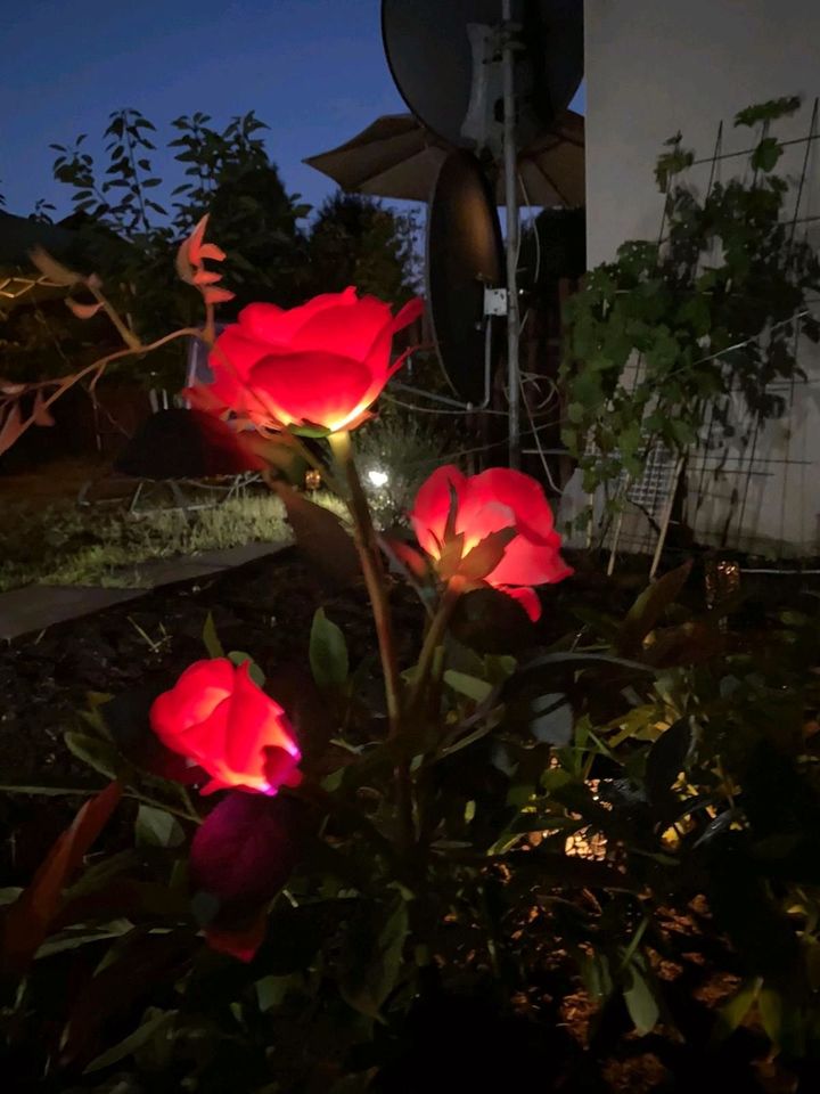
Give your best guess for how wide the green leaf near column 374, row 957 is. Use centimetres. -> roughly 2.7 centimetres
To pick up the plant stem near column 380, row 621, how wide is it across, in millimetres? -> roughly 7 millimetres
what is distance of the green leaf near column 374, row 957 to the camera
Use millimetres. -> roughly 615 millimetres
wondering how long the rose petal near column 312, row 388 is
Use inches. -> roughly 2.2 inches
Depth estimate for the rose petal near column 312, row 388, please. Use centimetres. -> roughly 59.5 centimetres
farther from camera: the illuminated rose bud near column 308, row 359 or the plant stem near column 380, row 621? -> the plant stem
